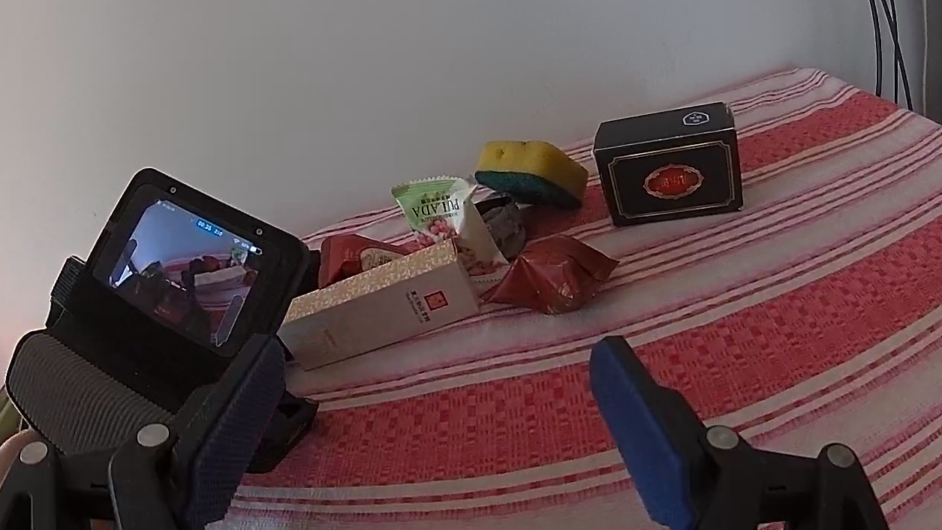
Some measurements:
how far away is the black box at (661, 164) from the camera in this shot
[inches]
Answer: 9.7
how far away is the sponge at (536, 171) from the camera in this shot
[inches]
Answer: 11.5
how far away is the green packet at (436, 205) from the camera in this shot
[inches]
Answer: 10.7
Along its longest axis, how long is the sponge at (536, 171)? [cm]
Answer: 7.9
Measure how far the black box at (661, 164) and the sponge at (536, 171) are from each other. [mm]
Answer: 81
